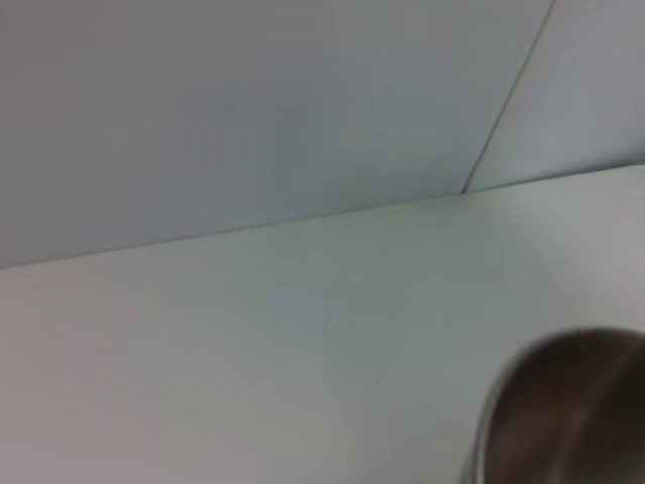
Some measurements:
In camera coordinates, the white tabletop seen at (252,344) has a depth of 35 cm.
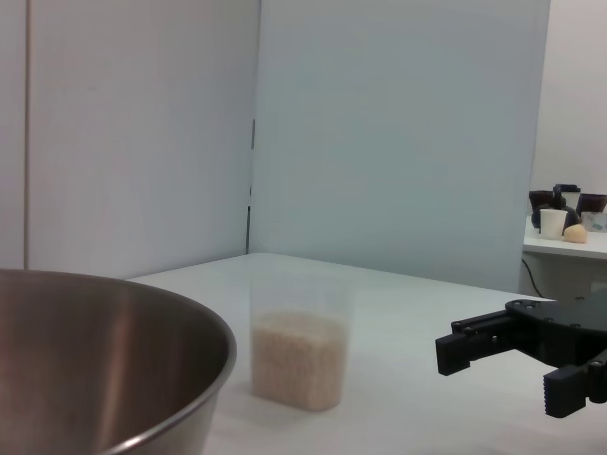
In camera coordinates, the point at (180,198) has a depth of 77 cm.
